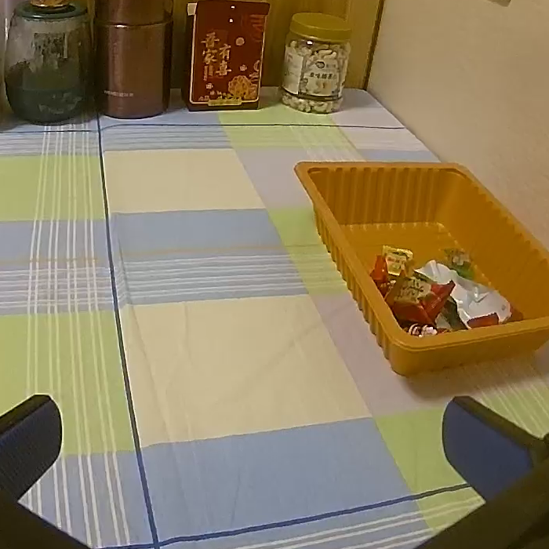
Which is at less depth: the tray located at column 510, row 222 or the brown canister located at column 132, row 45?
Answer:
In the comparison between the tray located at column 510, row 222 and the brown canister located at column 132, row 45, the closer to the camera is the tray.
Compute the depth of the worktop located at column 190, row 265 in camera coordinates. In centimeters, please.
Answer:
From the look of it, the worktop located at column 190, row 265 is 55.1cm from the camera.
Ignore everything else; how wide is the red packet located at column 227, row 55 (centimeters)?
Answer:
Side to side, the width of the red packet located at column 227, row 55 is about 10.9cm.
